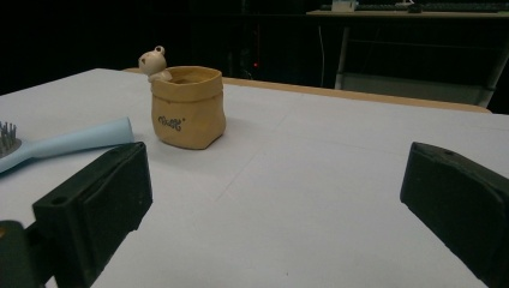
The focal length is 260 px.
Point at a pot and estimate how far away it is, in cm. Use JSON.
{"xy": [186, 107], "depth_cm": 26.5}
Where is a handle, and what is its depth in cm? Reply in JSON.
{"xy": [66, 145], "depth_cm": 28.5}
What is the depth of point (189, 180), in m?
0.244
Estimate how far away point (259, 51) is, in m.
1.846
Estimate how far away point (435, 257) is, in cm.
16.6
